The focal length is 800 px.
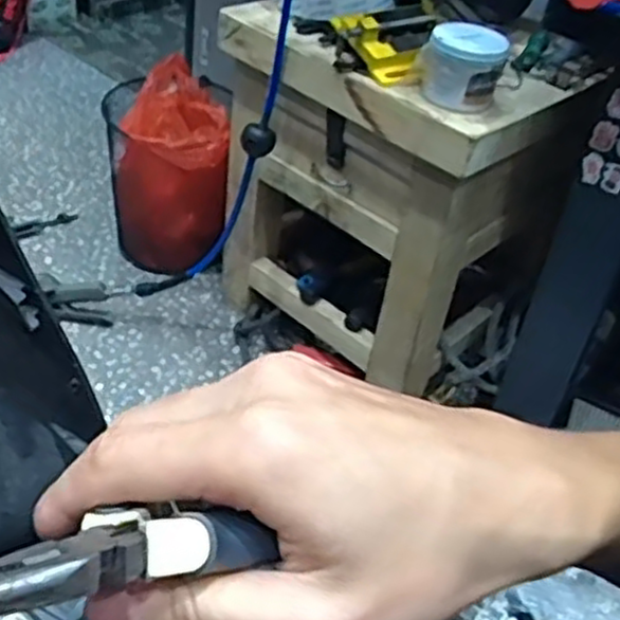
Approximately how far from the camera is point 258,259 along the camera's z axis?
4.897 feet

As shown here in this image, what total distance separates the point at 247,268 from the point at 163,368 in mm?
242

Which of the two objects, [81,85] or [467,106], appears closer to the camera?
[467,106]

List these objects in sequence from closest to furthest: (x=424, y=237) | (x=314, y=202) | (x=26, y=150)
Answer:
(x=424, y=237), (x=314, y=202), (x=26, y=150)

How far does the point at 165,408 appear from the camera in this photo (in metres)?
0.25

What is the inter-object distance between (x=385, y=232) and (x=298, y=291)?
10.14 inches

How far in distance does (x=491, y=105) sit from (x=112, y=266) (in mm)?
833

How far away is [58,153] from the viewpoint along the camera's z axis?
6.090 ft

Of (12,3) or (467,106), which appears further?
(12,3)

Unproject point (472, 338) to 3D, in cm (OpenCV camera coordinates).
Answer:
(28.8, 4.9, 143.7)

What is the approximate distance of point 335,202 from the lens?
126.7 cm

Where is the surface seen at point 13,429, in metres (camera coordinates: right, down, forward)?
(-0.124, 0.050, 0.333)

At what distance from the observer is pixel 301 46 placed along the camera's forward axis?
44.98 inches

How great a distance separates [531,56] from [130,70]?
127.3 cm

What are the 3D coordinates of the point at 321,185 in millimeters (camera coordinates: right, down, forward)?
(17, -198, 1266)

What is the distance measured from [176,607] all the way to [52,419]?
0.14m

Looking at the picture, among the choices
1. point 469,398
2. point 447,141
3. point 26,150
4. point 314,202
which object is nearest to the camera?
point 447,141

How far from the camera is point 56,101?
6.548 ft

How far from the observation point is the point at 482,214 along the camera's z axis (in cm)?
126.4

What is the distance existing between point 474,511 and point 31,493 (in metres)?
0.19

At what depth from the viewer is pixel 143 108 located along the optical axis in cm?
141.5

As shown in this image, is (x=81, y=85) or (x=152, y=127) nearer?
(x=152, y=127)

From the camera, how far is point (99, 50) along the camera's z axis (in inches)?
86.31
